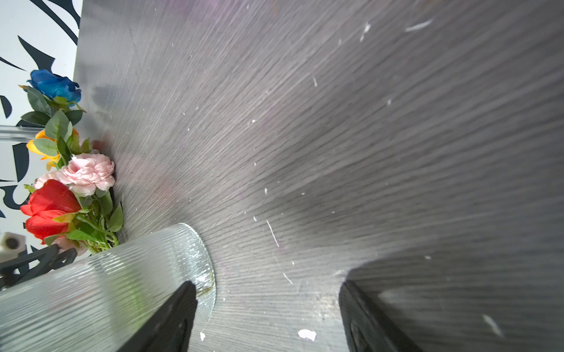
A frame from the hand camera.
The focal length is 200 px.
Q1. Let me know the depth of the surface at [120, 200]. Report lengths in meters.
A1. 0.323

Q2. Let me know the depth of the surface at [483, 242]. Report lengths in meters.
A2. 0.064

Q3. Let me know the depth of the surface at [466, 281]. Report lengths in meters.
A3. 0.068

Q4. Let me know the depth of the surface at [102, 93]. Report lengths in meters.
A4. 0.325

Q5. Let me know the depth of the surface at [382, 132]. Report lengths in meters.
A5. 0.079

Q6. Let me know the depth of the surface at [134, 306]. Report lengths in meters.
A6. 0.133

